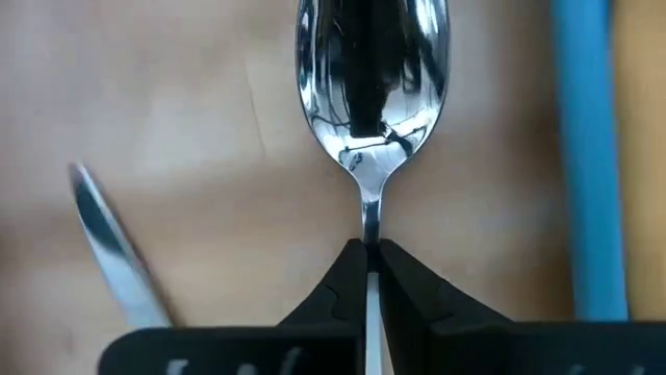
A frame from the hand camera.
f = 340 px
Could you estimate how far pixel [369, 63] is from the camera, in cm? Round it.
10 cm
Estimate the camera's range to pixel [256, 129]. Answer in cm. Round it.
12 cm
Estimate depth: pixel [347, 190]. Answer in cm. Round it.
11 cm
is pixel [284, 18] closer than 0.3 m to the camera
Yep
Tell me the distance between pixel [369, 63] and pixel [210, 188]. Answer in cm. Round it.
7 cm
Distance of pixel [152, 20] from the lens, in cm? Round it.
12 cm
